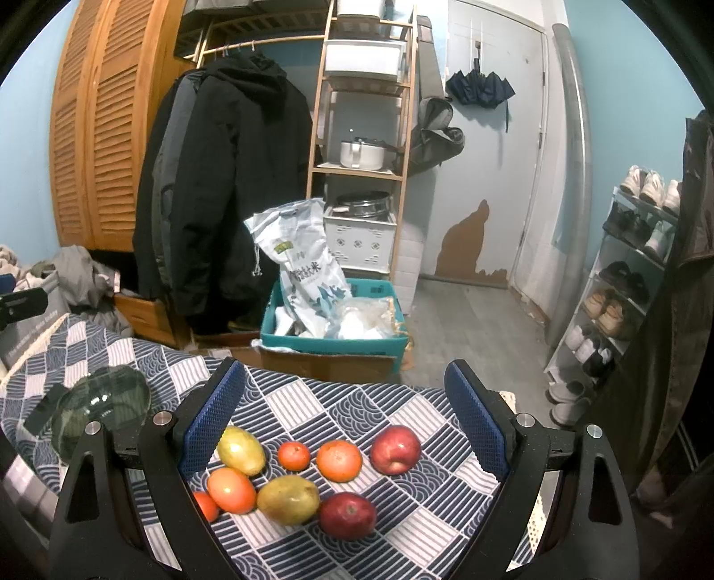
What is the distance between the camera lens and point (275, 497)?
0.241 m

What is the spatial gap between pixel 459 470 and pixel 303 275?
0.529 metres

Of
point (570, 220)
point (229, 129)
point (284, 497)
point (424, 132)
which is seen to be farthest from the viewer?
point (570, 220)

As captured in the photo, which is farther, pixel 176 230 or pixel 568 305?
pixel 568 305

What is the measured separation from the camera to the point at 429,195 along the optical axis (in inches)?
41.91

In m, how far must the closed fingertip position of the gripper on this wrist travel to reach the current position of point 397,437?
0.258

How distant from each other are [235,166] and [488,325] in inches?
53.44

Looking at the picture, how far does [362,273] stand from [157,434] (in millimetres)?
823

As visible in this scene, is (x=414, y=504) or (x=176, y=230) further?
(x=176, y=230)

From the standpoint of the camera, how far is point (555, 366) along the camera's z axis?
96.0 centimetres

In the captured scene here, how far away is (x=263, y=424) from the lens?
0.385 meters

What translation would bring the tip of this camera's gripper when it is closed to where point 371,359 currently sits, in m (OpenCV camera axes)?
(0.060, 0.131, 0.508)

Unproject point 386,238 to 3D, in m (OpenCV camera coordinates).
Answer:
(0.124, -0.149, 0.810)

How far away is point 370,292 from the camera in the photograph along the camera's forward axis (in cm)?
83.7

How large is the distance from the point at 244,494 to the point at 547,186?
1.913 meters

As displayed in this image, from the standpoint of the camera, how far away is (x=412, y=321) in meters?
1.327

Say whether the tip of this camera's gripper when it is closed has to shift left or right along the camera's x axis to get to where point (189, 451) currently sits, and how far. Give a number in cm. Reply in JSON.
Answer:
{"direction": "left", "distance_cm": 4.8}

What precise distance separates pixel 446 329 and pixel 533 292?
0.766m

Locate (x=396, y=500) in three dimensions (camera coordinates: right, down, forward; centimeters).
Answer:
(7.1, 29.0, 29.1)

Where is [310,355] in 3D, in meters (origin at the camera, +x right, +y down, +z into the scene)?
(-0.079, 0.154, 0.619)

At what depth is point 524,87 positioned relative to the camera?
3.493 ft

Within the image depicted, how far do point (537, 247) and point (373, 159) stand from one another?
51.50 inches

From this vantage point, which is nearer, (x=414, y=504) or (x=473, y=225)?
(x=414, y=504)

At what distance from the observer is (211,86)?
1.683 feet

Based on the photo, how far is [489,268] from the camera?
5.481ft

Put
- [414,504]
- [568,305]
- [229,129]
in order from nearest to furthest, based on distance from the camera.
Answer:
[414,504]
[229,129]
[568,305]

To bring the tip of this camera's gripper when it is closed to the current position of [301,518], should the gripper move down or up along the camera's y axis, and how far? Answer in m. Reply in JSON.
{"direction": "down", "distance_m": 0.227}
